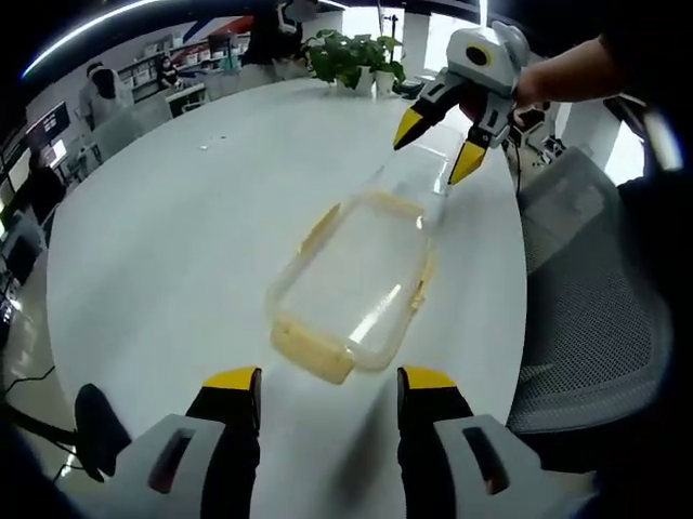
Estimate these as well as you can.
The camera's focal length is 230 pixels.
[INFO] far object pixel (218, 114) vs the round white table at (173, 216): pixel (218, 114)
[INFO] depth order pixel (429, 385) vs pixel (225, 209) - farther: pixel (225, 209)
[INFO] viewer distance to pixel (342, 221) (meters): 0.244
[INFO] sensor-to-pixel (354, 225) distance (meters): 0.241
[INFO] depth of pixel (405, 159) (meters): 0.350
